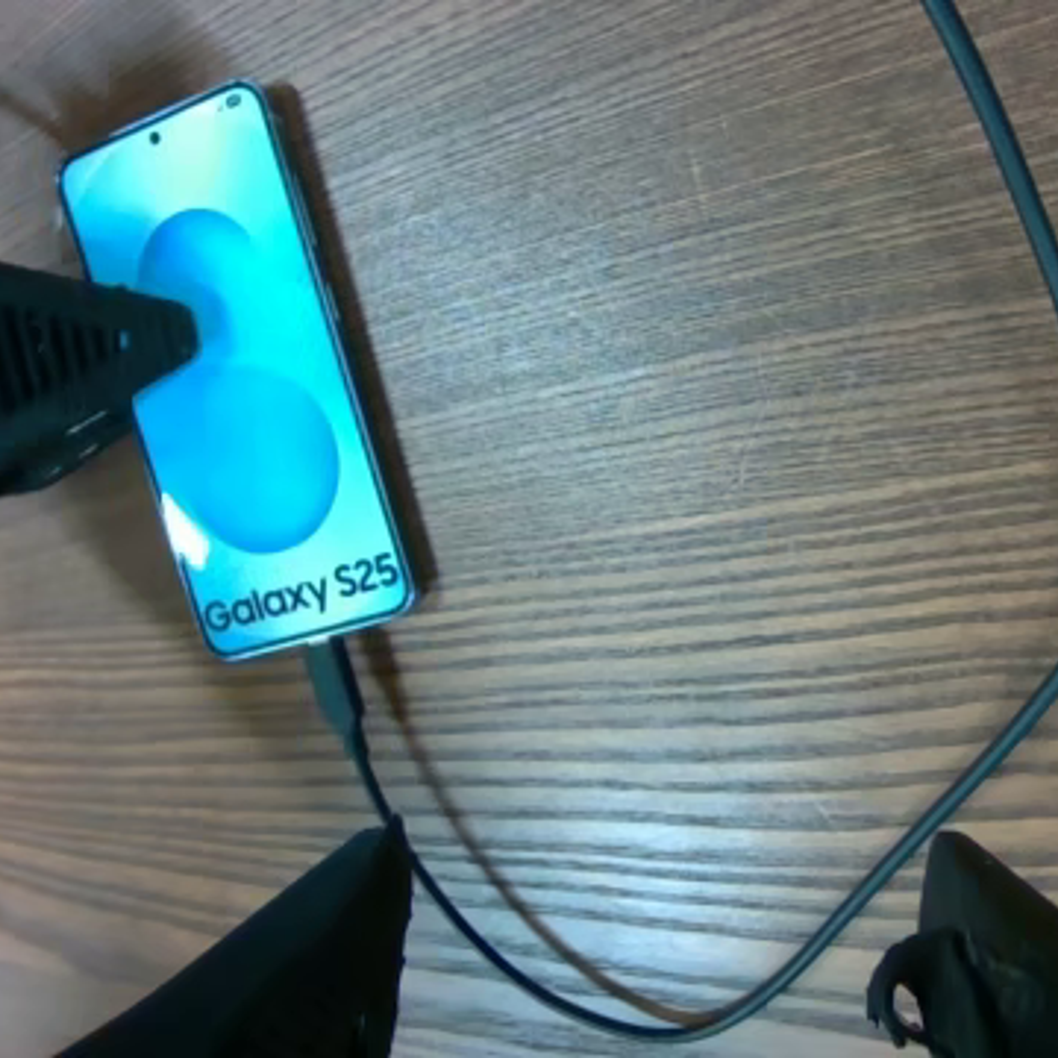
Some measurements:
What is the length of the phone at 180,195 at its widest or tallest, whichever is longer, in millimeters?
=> 145
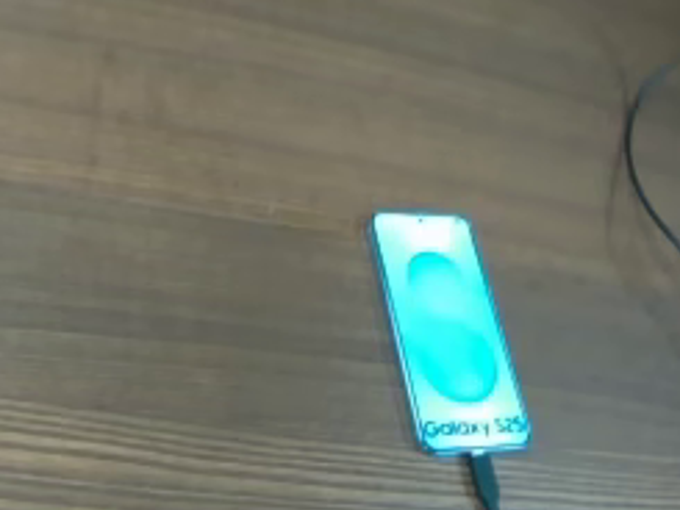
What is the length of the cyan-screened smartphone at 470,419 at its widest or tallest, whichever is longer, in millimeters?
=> 142
